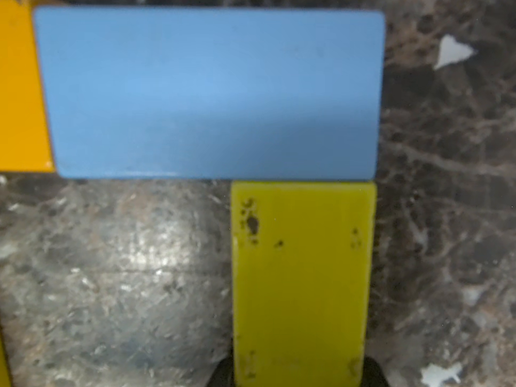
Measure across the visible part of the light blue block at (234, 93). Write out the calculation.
Real size ≈ 6.0 cm
Endpoints: (44, 91), (380, 95)
Apparent size = √((380 − 44)² + (95 − 91)²) = 336 px
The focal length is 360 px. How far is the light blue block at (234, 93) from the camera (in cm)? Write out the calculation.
Depth = focal length × real size ÷ apparent size = 360 × 6.0 ÷ 336 = 6.4 cm
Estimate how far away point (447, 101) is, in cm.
8.0
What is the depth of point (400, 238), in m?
0.088
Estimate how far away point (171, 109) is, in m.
0.064
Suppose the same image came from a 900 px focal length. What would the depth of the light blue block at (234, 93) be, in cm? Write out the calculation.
Depth = focal length × real size ÷ apparent size = 900 × 6.0 ÷ 336 = 16.1 cm
